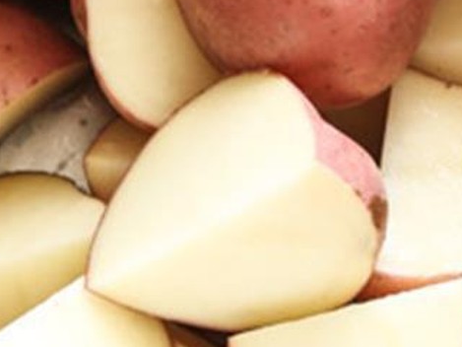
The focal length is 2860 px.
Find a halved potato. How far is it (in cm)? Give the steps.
Location: (240, 212)
Edge pixels: (88, 270), (373, 162)
Size in pixels = sqrt((373 - 88)^2 + (270 - 162)^2) = 305 px
True size: about 5.3 cm
Distance from the camera = focal length * true size / size in pixels = 2860 * 5.3 / 305 = 49.7 cm
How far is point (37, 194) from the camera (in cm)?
52.5
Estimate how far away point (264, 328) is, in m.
0.50
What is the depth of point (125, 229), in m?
0.50
